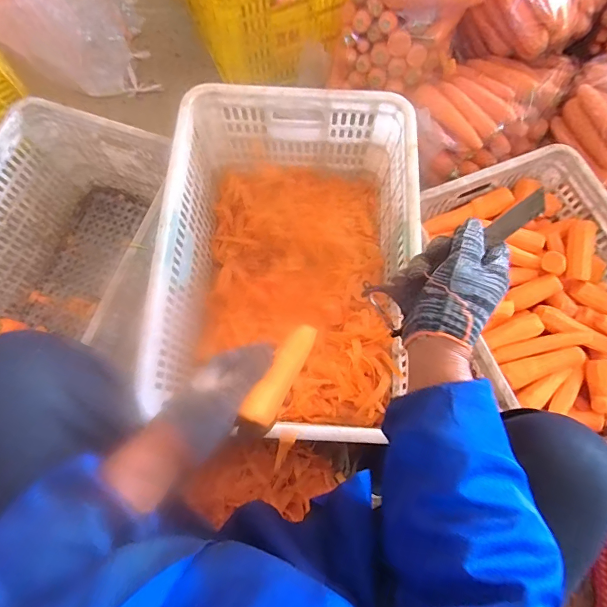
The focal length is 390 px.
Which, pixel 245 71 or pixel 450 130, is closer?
pixel 450 130

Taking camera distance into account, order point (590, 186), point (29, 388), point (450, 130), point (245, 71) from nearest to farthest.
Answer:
1. point (29, 388)
2. point (590, 186)
3. point (450, 130)
4. point (245, 71)

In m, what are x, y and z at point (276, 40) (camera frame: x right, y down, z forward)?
(-0.069, -0.684, 1.025)

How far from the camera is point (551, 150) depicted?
0.760 meters

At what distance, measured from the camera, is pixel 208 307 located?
900mm

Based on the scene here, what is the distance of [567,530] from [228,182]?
0.867 meters

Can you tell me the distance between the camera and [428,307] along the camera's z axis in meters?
0.353

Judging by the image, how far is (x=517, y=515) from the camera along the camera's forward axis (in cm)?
30.4

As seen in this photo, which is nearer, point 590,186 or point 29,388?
point 29,388

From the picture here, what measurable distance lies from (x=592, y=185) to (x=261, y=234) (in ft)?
2.236

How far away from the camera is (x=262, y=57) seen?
105.9 centimetres

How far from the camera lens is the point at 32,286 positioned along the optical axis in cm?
93.6

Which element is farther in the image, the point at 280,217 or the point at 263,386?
the point at 280,217

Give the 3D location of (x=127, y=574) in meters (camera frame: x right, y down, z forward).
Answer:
(-0.113, 0.174, 0.253)

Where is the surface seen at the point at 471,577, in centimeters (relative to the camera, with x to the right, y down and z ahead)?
(12.0, 19.6, 28.2)

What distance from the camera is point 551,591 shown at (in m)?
0.279

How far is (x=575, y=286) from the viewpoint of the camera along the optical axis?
75.6 centimetres

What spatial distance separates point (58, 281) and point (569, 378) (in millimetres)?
1120

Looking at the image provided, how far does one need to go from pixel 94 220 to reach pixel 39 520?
84.9 centimetres

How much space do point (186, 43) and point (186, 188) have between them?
0.728 metres

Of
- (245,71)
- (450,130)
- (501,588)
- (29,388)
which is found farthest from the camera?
(245,71)

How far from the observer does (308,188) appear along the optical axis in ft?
3.061

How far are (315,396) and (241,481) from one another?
26.1cm
